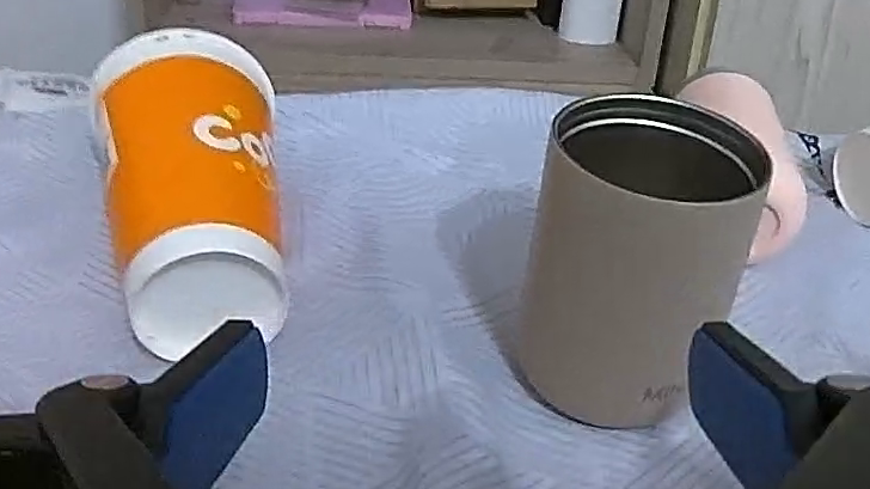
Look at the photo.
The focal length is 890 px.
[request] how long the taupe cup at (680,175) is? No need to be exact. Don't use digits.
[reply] five inches
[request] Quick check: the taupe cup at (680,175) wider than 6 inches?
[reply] no
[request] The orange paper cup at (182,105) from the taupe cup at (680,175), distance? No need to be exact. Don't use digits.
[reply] eight inches
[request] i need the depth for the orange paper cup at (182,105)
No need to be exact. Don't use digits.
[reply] thirteen inches
